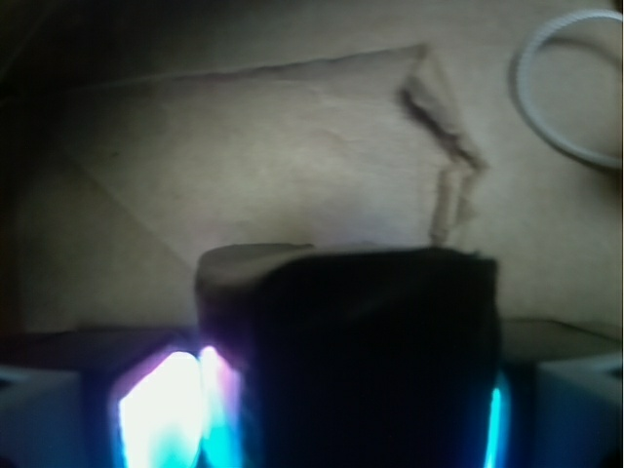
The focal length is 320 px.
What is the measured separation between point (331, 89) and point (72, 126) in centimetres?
5.5

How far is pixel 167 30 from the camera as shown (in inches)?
2.42

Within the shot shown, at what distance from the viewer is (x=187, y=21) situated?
2.39 inches

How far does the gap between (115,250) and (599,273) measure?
0.10 metres

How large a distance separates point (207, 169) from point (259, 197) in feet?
0.04

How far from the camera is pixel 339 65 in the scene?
0.06m

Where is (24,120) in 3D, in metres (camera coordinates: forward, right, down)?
(0.067, -0.062, -0.027)

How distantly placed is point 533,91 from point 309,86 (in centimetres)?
4.2

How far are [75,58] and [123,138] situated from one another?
0.071ft

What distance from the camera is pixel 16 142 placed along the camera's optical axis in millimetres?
67

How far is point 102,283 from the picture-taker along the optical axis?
65 millimetres

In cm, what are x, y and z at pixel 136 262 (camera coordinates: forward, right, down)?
(6.5, -3.3, 0.5)

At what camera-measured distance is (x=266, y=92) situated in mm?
61

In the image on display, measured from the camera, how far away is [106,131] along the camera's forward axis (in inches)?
2.56

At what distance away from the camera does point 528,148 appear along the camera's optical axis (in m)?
0.06

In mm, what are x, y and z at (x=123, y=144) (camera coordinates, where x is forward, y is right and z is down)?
(65, -36, -19)

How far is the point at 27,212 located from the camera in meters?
0.07
